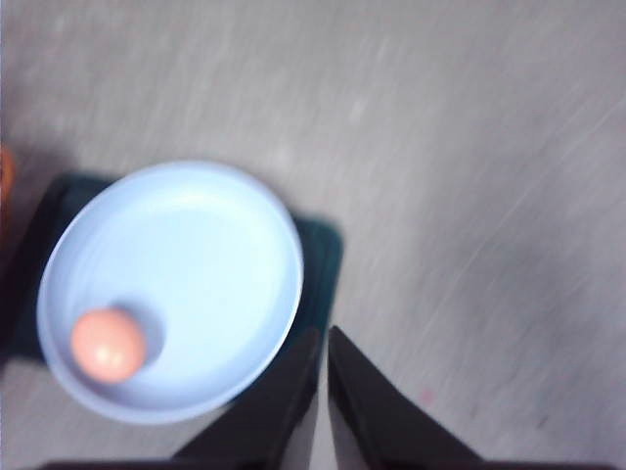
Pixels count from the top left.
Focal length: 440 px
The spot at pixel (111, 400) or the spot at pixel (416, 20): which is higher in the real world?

the spot at pixel (111, 400)

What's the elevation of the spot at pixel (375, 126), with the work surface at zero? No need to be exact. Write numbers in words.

zero centimetres

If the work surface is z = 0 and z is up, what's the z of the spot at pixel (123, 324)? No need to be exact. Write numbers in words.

three centimetres

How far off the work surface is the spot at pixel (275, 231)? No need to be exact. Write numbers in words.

three centimetres

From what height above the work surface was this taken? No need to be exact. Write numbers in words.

thirty-six centimetres

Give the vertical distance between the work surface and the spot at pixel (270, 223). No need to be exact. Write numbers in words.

three centimetres

